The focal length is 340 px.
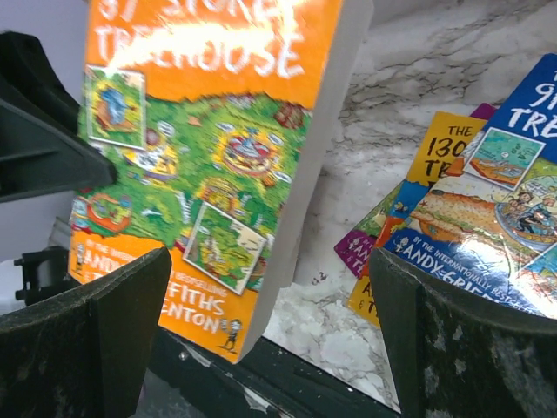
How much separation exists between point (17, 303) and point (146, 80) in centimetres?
41.0

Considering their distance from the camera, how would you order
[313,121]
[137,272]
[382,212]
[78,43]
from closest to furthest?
[137,272] → [313,121] → [382,212] → [78,43]

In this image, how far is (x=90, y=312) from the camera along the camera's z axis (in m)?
0.088

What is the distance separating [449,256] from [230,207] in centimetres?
17.7

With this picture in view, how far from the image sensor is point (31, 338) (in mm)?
68

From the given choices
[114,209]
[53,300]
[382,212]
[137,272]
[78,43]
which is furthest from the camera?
[78,43]

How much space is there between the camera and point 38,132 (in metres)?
0.194

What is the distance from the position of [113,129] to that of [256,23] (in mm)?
97

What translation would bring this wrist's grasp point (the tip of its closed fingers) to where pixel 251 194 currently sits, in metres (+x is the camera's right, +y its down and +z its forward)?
(-0.008, -0.027, 0.011)

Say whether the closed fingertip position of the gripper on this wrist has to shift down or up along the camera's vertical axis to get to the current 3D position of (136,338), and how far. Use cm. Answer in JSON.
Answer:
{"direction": "down", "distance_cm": 2.4}

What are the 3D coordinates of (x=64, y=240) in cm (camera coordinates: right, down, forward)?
(-40.6, 5.5, 63.4)

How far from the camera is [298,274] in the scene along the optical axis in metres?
0.400

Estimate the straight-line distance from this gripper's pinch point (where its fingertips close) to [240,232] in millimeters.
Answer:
25

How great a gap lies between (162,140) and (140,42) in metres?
0.047

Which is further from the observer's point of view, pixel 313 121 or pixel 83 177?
pixel 83 177

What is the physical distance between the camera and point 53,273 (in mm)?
450

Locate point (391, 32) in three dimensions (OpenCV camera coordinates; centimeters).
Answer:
(12.8, -20.9, 39.5)

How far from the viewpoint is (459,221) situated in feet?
0.837

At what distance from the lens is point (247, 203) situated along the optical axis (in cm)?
16.2

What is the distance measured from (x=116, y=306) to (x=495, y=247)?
0.793ft

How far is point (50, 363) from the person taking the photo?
0.240ft

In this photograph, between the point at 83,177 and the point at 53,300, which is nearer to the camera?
the point at 53,300

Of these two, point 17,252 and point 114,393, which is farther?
point 17,252

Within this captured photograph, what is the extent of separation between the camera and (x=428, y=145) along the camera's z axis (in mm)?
305

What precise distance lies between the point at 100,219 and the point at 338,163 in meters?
0.272

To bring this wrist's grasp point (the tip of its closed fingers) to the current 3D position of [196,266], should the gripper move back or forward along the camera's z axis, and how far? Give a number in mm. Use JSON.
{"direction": "forward", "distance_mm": 35}

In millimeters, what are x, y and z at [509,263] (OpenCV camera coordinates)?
(155, 35, 230)
